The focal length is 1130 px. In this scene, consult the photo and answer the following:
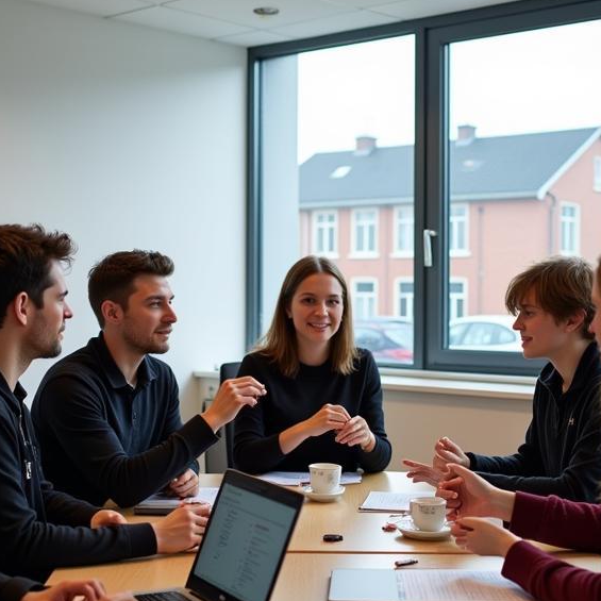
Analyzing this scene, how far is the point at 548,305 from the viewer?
283 cm

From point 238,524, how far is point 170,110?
14.2 feet

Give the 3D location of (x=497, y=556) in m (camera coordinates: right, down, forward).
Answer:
(0.37, 0.49, 2.13)

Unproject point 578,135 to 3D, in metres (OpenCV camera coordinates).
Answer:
(1.24, -0.74, 5.06)

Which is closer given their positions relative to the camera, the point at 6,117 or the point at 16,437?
the point at 16,437

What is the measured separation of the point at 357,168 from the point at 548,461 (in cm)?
322

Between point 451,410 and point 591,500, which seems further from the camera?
point 451,410

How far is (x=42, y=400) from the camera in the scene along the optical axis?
9.26 ft

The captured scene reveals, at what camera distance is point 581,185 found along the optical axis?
506 centimetres

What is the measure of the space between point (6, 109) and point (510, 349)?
2.57m

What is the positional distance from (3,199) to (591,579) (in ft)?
13.0

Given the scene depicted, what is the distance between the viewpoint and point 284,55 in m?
6.25

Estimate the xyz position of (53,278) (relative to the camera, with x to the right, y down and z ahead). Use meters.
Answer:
(-0.51, -0.05, 2.36)

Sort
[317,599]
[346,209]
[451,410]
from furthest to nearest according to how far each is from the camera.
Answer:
[346,209] > [451,410] > [317,599]

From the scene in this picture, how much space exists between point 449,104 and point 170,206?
1529 millimetres

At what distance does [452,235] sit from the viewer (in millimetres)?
5581

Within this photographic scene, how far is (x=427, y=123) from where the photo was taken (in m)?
5.59

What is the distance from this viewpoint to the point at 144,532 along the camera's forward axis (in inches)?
86.6

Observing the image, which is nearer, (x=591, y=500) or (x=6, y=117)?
(x=591, y=500)

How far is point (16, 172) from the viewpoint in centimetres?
523

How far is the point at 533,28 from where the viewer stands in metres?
5.21

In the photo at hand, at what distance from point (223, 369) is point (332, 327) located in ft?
1.59

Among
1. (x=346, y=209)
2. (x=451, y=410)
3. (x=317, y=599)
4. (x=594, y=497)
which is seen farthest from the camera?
(x=346, y=209)
